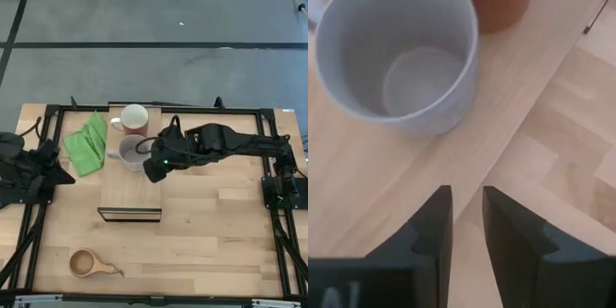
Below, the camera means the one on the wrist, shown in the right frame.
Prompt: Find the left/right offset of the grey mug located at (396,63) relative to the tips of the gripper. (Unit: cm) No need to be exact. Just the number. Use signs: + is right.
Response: -5

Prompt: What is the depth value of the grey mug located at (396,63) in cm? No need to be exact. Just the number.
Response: 25

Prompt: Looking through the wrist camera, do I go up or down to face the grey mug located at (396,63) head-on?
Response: up

